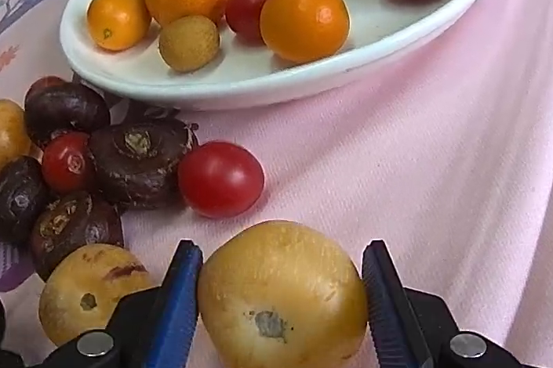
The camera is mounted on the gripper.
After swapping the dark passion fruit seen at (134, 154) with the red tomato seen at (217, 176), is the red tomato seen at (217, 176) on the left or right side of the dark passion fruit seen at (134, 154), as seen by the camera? left
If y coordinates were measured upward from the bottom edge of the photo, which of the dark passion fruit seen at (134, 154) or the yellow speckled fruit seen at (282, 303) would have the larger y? the dark passion fruit
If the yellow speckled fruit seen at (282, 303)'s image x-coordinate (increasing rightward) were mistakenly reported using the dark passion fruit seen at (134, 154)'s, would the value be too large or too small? too small
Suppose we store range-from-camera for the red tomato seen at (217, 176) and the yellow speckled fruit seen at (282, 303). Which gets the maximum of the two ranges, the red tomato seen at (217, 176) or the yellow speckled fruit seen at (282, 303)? the red tomato
